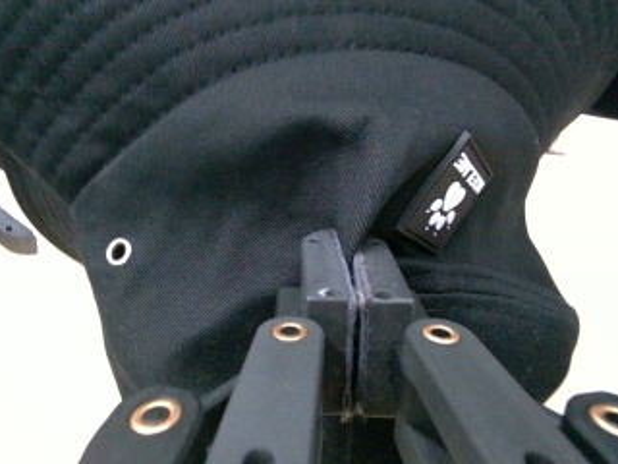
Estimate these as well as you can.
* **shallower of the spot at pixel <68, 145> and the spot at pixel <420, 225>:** the spot at pixel <420, 225>
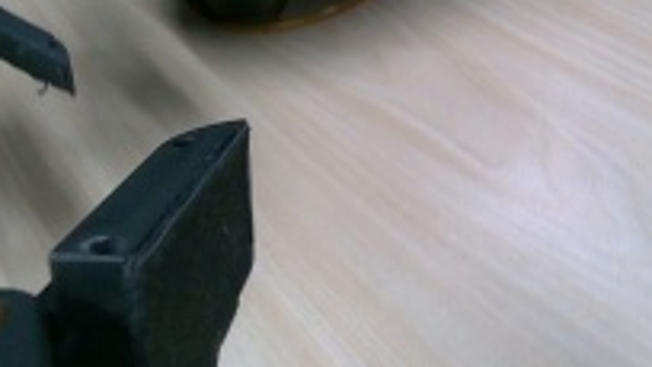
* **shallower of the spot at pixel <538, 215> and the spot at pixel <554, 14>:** the spot at pixel <538, 215>
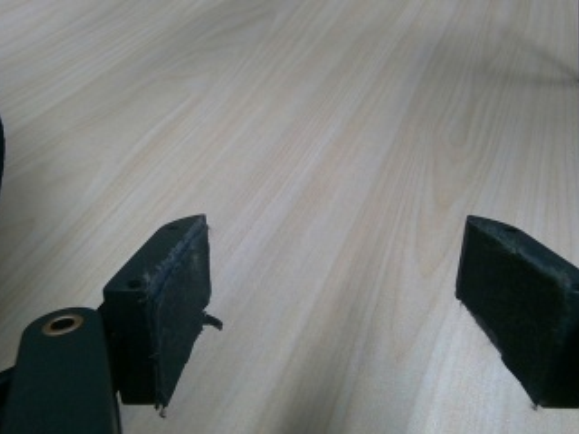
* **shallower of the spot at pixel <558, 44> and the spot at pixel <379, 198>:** the spot at pixel <379, 198>
